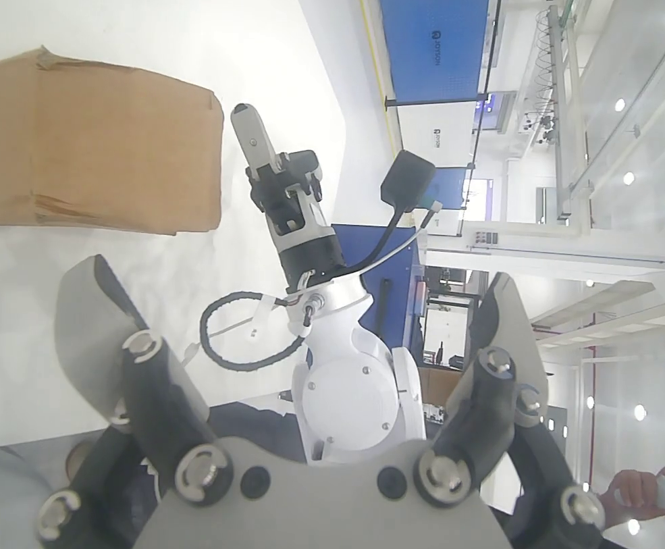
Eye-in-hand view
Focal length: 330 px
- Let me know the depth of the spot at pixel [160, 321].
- The depth is 30.2 centimetres.
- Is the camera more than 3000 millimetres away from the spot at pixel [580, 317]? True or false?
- True
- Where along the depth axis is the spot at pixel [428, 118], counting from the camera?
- Estimated at 385.0 centimetres.
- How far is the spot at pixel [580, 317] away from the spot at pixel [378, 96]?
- I'd say 615.2 centimetres.
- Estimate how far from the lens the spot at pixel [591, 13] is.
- The spot at pixel [591, 13] sits about 447.5 centimetres away.
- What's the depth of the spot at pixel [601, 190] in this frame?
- It's 532.0 centimetres away.
